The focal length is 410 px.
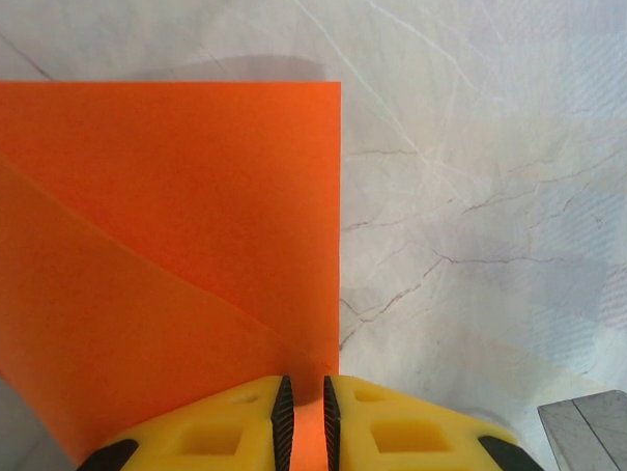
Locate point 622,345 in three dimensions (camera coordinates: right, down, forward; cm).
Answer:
(24.5, 8.8, 32.5)

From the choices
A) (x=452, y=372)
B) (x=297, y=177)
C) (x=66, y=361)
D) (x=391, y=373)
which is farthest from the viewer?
(x=452, y=372)

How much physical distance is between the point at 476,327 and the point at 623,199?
156mm

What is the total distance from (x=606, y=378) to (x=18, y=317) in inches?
15.08

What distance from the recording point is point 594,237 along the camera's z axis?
0.710 feet

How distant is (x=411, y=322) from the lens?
0.122 m

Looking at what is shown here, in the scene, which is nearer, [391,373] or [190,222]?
[190,222]

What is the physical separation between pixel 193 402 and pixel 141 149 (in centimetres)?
4.8

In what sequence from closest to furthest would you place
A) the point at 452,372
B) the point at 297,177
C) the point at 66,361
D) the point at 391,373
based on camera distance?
the point at 66,361 < the point at 297,177 < the point at 391,373 < the point at 452,372

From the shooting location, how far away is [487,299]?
15.2 centimetres

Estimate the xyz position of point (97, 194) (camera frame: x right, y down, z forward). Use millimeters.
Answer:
(-33, -6, 61)

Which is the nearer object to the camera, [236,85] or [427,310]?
[236,85]

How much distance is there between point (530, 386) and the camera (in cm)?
20.4

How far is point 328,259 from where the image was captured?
0.093 meters

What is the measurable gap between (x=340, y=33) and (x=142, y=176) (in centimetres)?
4.9

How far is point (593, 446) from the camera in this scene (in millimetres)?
99

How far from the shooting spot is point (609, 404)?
0.110 m

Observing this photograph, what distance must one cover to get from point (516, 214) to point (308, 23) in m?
0.111

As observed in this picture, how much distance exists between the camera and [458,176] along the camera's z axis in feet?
0.398

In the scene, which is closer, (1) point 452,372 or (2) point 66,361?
(2) point 66,361

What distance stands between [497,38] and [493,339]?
10.9 cm

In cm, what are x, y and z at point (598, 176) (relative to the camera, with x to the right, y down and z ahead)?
(13.9, -2.8, 20.0)

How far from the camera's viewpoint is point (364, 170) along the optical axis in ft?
0.312
